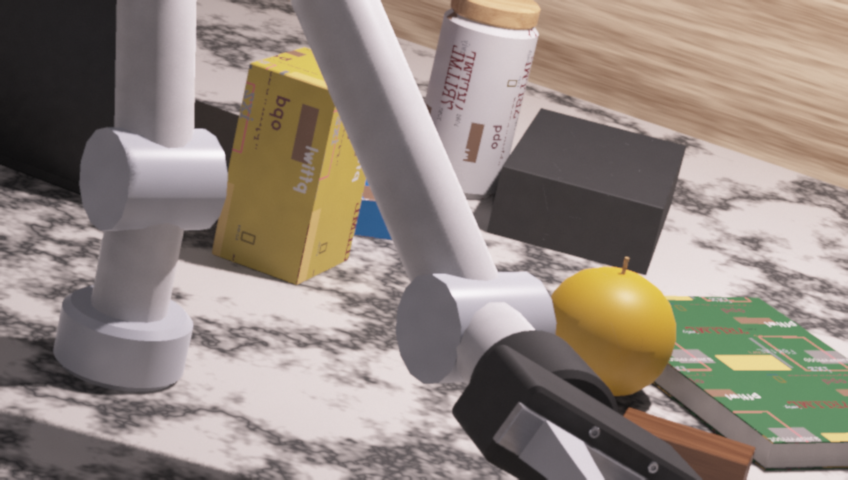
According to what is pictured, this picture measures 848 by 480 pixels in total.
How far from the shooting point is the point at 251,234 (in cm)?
145.4

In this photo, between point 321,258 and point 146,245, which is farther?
point 321,258

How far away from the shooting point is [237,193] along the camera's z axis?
4.763 feet

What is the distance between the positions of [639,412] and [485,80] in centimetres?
41.7

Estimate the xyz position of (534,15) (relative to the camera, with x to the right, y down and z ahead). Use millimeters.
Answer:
(78, -159, 1668)

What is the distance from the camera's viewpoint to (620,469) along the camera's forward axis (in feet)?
3.268

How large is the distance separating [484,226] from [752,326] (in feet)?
0.744

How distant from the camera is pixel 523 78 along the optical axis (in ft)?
5.517

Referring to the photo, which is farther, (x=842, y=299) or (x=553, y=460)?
(x=842, y=299)

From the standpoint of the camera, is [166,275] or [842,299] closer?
[166,275]

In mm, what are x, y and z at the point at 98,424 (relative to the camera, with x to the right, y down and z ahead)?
(-165, 93, 1192)

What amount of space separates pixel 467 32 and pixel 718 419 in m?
0.408

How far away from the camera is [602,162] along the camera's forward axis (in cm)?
168.0

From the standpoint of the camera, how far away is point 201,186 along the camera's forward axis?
48.08 inches

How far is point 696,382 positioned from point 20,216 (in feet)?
1.403

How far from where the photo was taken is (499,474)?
1242mm

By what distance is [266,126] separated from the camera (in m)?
1.434
